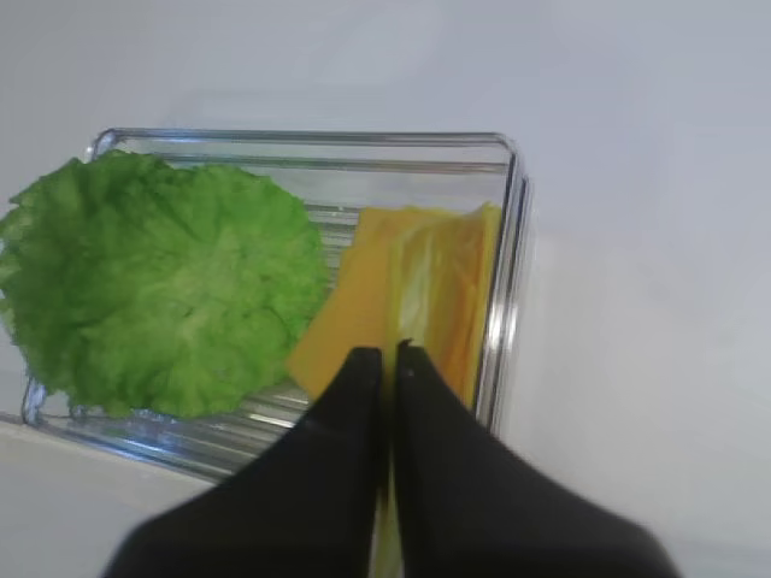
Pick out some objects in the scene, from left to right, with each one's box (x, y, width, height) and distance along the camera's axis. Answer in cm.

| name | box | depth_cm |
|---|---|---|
| green lettuce | [0, 152, 328, 265] | 26.7 |
| clear plastic tray | [23, 129, 506, 350] | 28.0 |

